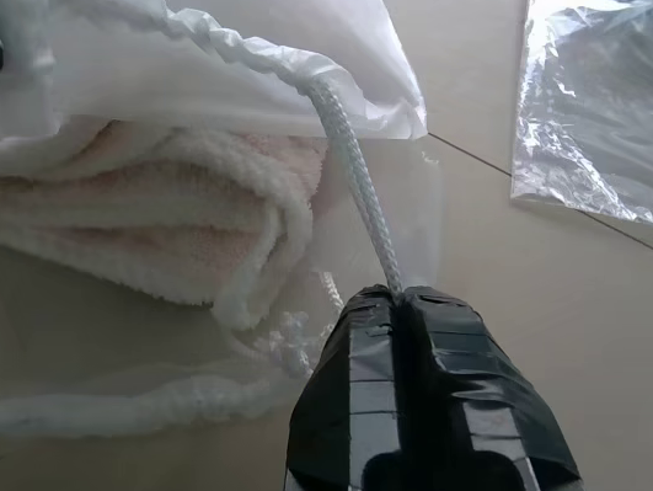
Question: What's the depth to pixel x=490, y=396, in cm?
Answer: 6.0 cm

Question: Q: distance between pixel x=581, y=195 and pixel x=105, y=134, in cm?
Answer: 16.7 cm

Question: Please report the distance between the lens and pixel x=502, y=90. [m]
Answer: 0.210 m

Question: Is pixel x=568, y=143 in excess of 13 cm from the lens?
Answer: Yes

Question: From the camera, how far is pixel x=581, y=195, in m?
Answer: 0.185 m

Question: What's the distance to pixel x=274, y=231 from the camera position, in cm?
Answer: 12.4 cm

